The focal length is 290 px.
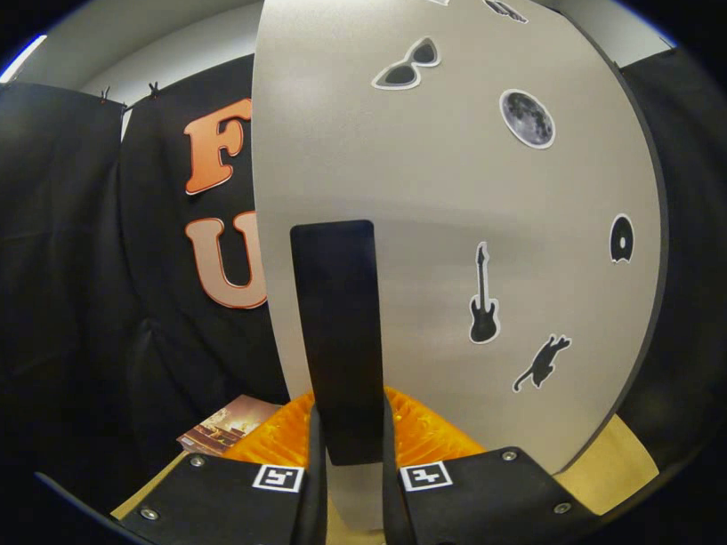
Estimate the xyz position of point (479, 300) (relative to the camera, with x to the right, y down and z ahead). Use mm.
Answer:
(70, 20, 167)

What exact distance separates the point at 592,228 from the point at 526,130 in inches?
3.79

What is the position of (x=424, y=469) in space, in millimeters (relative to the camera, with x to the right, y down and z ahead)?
(19, 69, 68)

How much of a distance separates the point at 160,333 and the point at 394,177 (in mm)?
1004

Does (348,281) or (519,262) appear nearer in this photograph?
(348,281)

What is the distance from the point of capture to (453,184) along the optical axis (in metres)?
0.156

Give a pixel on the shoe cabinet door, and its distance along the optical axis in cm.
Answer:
(453, 205), 15.7 cm

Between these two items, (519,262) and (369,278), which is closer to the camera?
(369,278)

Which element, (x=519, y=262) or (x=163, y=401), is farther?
(x=163, y=401)

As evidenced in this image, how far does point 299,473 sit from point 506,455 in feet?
0.214

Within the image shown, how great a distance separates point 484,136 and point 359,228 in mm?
115

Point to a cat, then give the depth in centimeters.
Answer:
(542, 363), 18.4 centimeters

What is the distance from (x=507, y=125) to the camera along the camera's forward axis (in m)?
0.151

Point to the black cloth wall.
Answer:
(44,251)

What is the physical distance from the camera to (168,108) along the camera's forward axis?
2.158 feet

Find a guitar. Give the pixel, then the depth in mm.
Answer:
[483,299], 167 mm

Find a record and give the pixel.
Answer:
[622, 237]

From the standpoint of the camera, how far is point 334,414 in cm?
12.3

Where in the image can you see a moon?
(527,119)

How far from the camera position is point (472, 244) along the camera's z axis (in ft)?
0.529

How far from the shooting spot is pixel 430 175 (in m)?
0.153

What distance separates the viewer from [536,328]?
177mm

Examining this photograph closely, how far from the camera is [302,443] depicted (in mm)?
91
